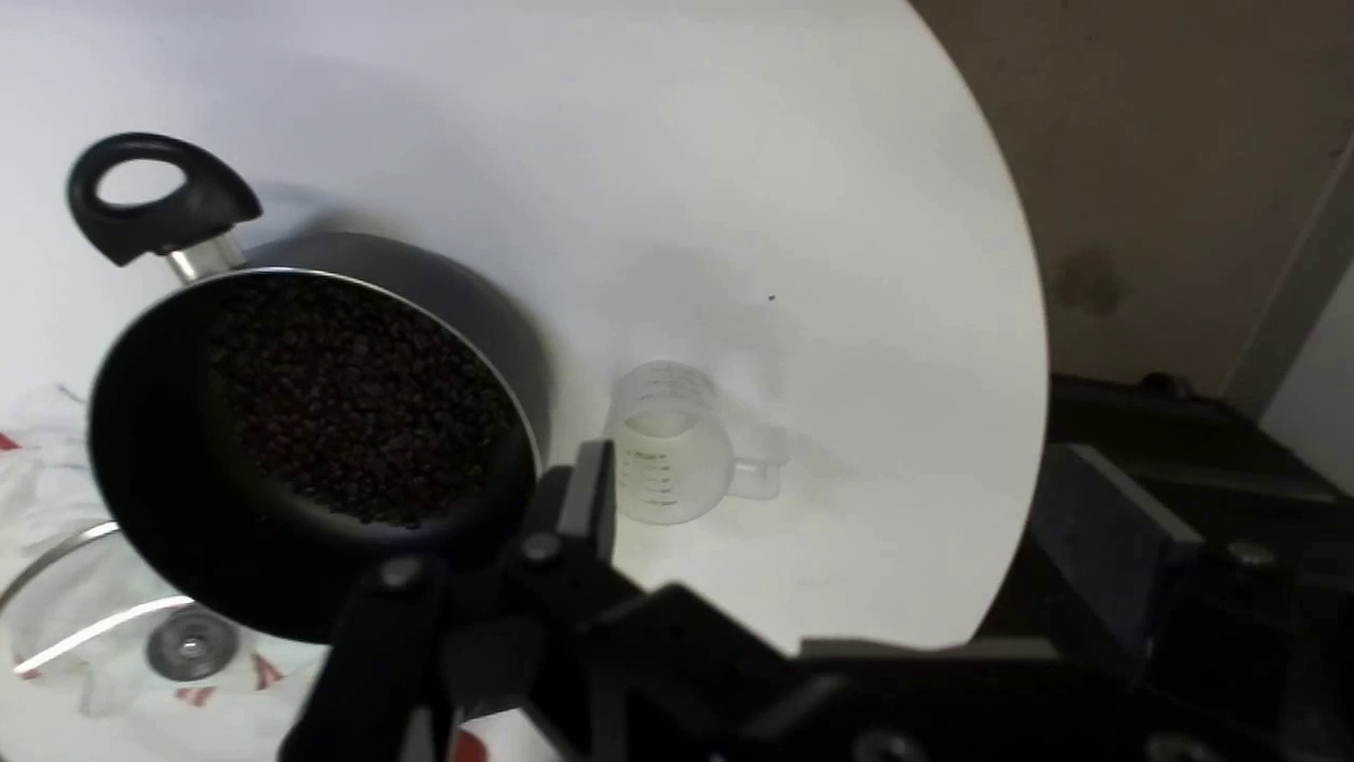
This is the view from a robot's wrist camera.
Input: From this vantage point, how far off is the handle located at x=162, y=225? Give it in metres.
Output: 0.367 m
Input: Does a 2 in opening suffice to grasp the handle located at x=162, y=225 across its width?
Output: Nope
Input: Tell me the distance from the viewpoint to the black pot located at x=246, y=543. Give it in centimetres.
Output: 52.0 cm
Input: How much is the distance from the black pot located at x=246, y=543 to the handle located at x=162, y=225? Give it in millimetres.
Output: 242 mm
